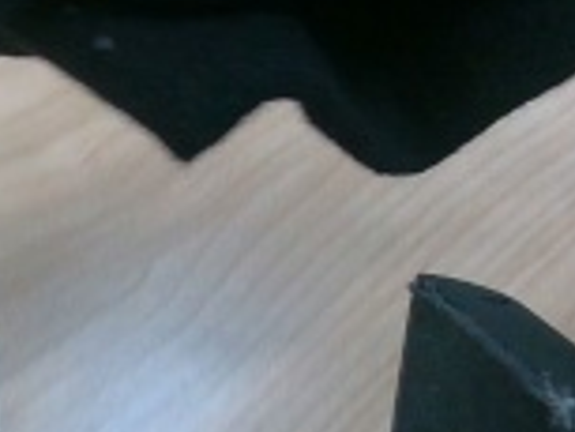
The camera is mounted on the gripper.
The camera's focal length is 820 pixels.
Input: Please compute the straight-line distance between the spot at pixel <317, 324> and the spot at pixel <148, 403>. I need it in centimetres. Just the number.
Output: 5.5
Input: Please compute the straight-line distance between the spot at pixel <531, 110> and the spot at pixel <456, 313>. I need it in centimetres. Just the number.
Output: 25.0
Input: Please compute the straight-line distance between the spot at pixel <249, 208> and the spot at pixel <328, 167>. I need it in centimetres. Just the number.
Output: 3.7
